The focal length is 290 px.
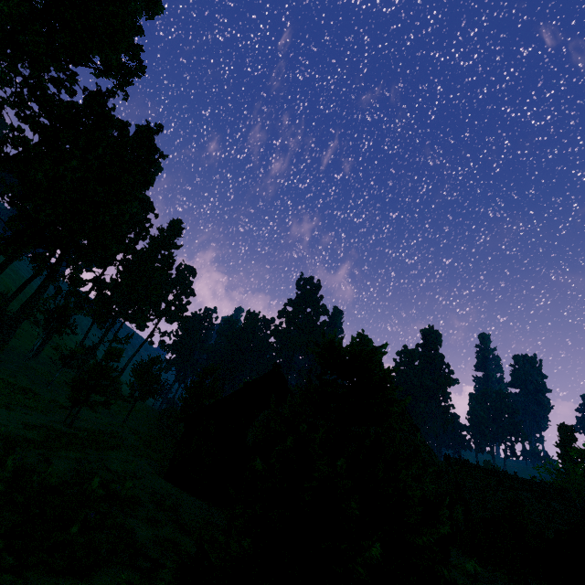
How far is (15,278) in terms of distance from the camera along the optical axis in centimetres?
7281

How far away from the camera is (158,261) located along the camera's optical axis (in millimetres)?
54812

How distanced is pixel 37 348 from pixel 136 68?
38867mm

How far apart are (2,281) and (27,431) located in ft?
243

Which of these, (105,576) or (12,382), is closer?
(105,576)

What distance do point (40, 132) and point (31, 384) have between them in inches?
975

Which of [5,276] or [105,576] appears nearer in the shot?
[105,576]

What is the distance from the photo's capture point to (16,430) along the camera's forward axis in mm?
11773

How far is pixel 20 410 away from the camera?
22.3 metres

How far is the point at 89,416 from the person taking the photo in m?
29.8

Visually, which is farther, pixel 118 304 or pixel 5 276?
pixel 5 276

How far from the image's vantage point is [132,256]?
45.1 metres

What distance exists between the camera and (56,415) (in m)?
26.5

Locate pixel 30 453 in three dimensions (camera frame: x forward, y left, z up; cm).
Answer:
(939, 841, -518)

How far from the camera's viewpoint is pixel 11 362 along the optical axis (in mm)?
33938

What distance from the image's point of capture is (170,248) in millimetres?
57625

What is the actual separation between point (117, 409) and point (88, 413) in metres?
11.1

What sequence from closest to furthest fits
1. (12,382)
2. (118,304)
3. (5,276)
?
(12,382), (118,304), (5,276)

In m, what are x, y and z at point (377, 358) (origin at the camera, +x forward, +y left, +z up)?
(2.41, -0.70, -0.55)

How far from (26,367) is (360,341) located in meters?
45.9

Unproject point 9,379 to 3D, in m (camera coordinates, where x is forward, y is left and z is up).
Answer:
(28.11, 27.19, -8.39)

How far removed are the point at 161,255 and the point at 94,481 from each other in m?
55.5

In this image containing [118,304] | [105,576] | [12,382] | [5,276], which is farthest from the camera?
[5,276]
